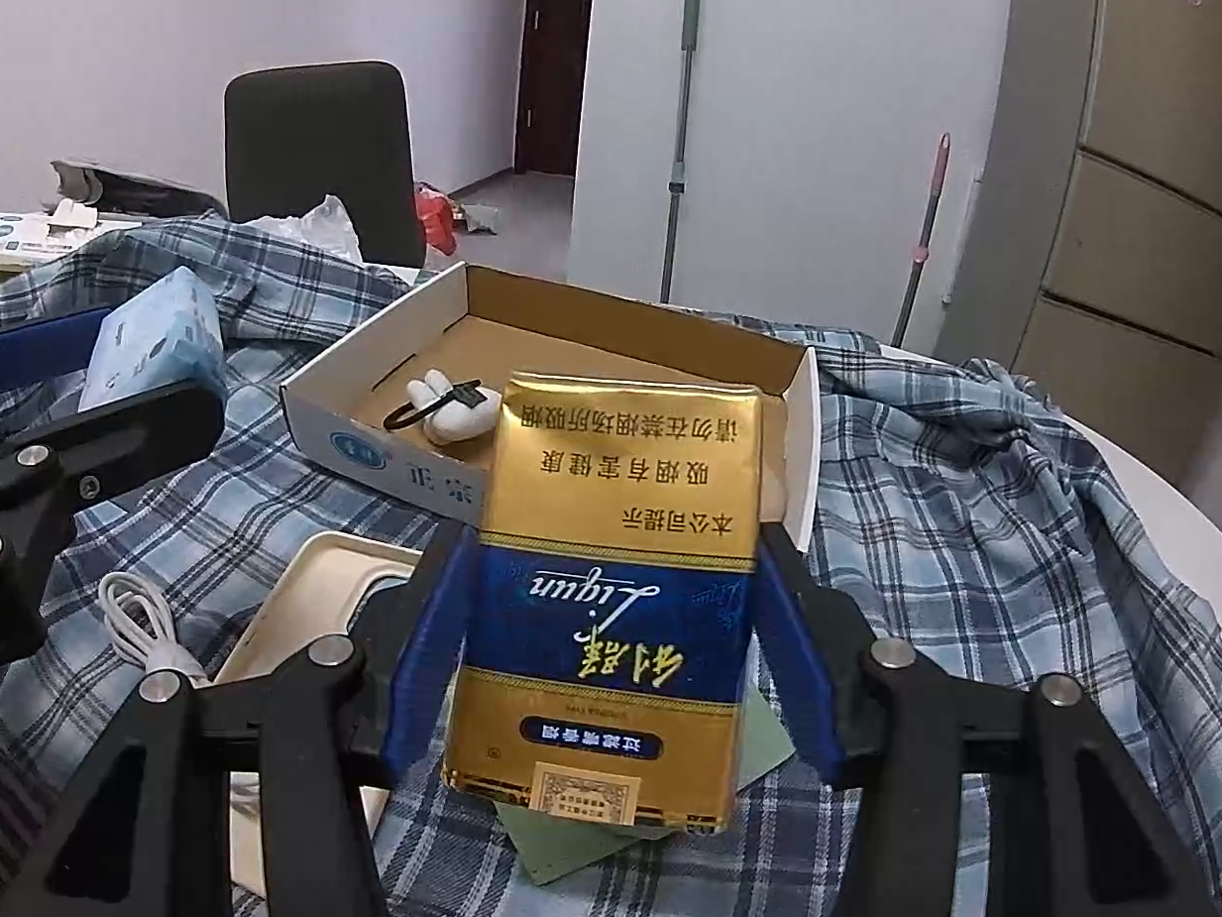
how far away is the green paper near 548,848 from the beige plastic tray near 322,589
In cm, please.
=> 13.2
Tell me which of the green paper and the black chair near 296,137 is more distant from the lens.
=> black chair
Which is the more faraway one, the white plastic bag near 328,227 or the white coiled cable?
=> white plastic bag
